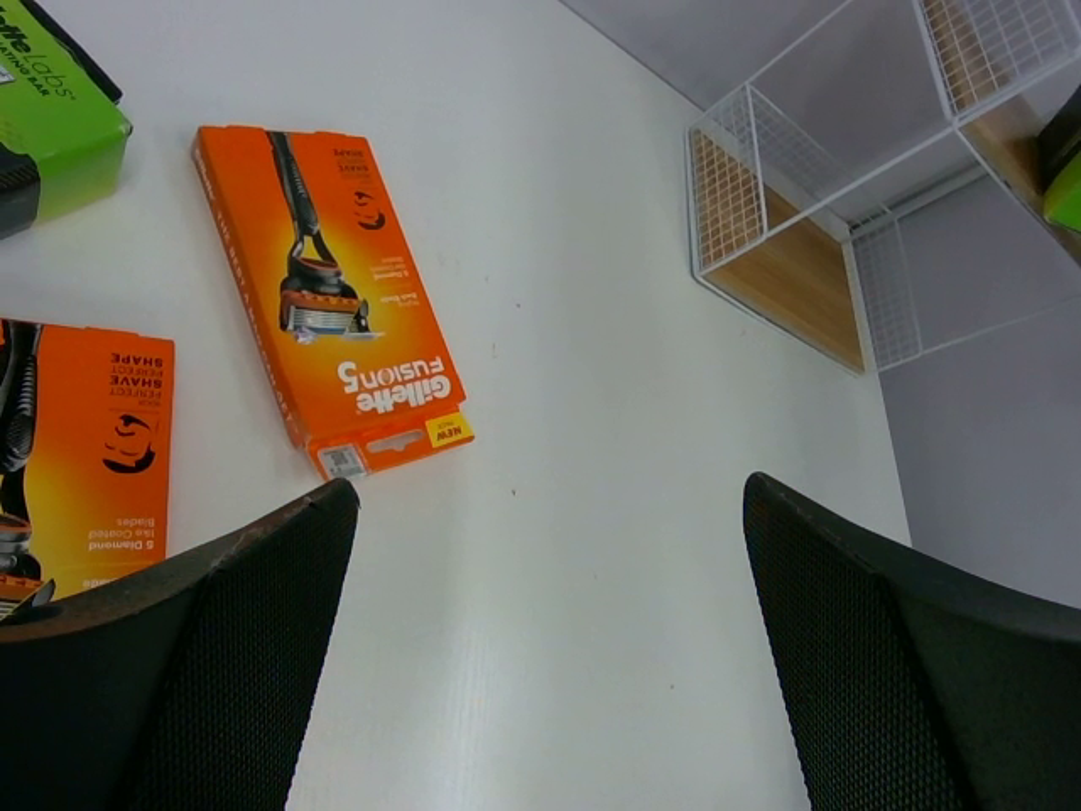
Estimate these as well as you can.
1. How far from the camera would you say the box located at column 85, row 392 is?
Its depth is about 27.0 cm.
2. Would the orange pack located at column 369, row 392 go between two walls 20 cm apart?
yes
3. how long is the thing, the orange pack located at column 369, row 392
Looks like 19.6 cm.
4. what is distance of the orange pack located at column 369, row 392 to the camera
It's 35.4 cm away.
